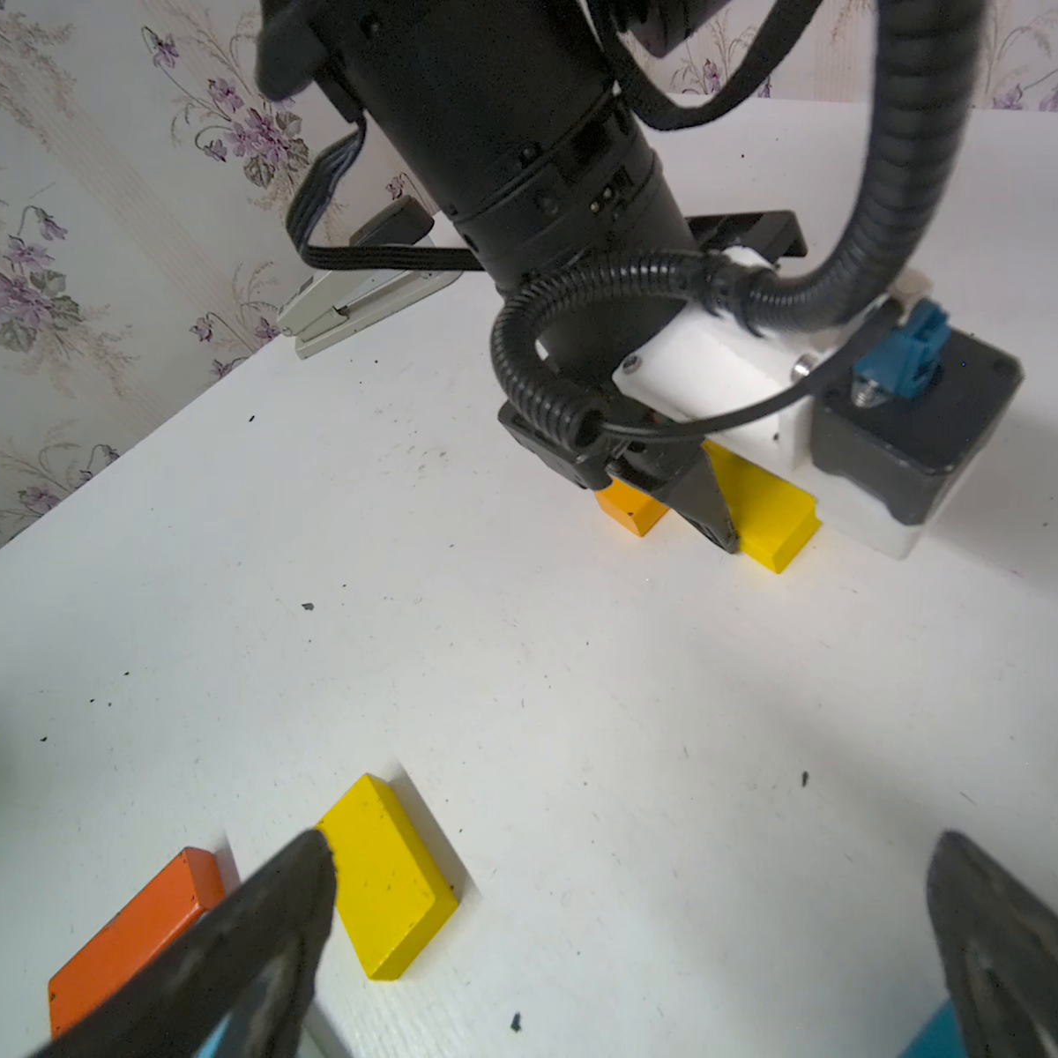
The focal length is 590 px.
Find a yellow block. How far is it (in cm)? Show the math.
Pixel: (398, 901)
Opposite edges: (334, 806), (420, 951)
Apparent size = sqrt((420 - 334)^2 + (951 - 806)^2) = 169 px
True size: about 6.0 cm
Depth = focal length * true size / apparent size = 590 * 6.0 / 169 = 20.9 cm
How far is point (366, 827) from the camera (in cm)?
22.0
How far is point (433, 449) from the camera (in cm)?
36.5
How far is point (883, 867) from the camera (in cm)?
17.7
